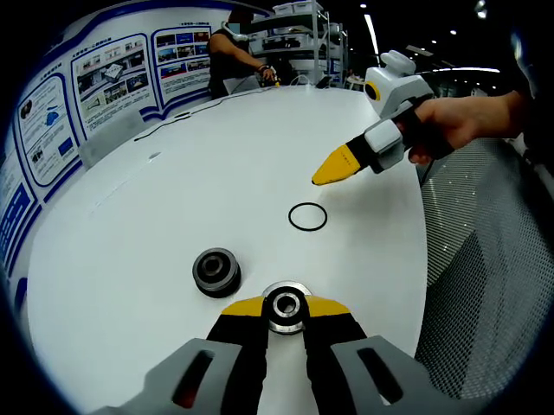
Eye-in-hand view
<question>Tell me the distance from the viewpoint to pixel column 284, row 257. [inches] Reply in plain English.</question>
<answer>Around 6.8 in.</answer>
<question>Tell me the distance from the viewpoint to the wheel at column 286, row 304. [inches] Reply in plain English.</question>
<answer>Around 5.0 in.</answer>
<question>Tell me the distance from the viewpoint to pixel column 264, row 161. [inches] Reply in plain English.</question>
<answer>Around 12.1 in.</answer>
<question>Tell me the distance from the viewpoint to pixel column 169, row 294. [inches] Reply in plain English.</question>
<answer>Around 5.6 in.</answer>
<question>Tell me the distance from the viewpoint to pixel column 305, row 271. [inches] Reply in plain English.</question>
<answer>Around 6.3 in.</answer>
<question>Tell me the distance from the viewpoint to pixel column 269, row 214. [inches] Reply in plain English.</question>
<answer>Around 8.4 in.</answer>
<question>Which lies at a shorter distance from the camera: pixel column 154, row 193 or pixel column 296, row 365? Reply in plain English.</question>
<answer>Pixel column 296, row 365 is closest.</answer>
